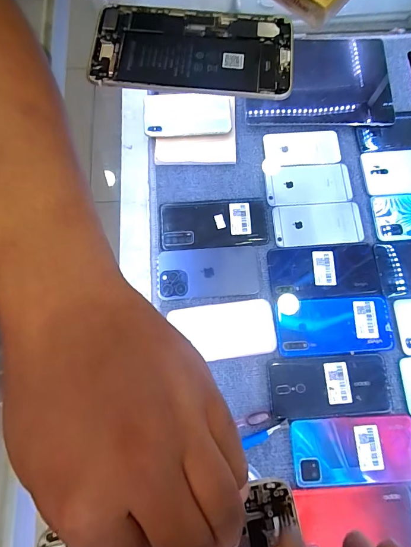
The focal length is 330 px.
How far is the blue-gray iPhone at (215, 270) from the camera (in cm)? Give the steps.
Opposite edges: (157, 277), (259, 271)
True size across the view ≈ 14.9 cm
Size in the image = √((259 - 157)² + (277 - 271)²) = 102 px
Depth = focal length · true size / size in the image = 330 · 14.9 / 102 = 48.2 cm
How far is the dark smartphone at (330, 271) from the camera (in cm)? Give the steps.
Opposite edges: (269, 276), (377, 268)
True size across the view ≈ 16.0 cm
Size in the image = √((377 - 269)² + (276 - 268)²) = 108 px
Depth = focal length · true size / size in the image = 330 · 16.0 / 108 = 48.9 cm
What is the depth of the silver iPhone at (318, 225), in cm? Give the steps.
Opposite edges: (273, 227), (362, 221)
True size across the view ≈ 13.7 cm
Size in the image = √((362 - 273)² + (227 - 221)²) = 89 px
Depth = focal length · true size / size in the image = 330 · 13.7 / 89 = 50.8 cm
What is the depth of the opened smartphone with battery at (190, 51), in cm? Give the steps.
Opposite edges: (93, 45), (292, 59)
True size across the view ≈ 15.8 cm
Size in the image = √((292 - 93)² + (59 - 45)²) = 199 px
Depth = focal length · true size / size in the image = 330 · 15.8 / 199 = 26.2 cm
